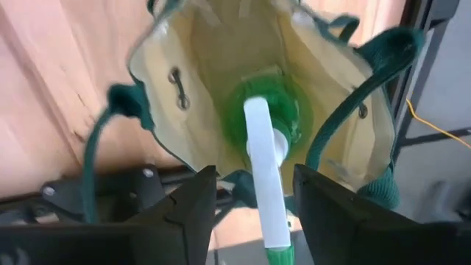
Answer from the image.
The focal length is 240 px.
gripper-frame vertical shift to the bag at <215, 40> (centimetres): up: 5.9
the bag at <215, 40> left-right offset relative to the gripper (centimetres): left: 2.9
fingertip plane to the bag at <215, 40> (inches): 6.0
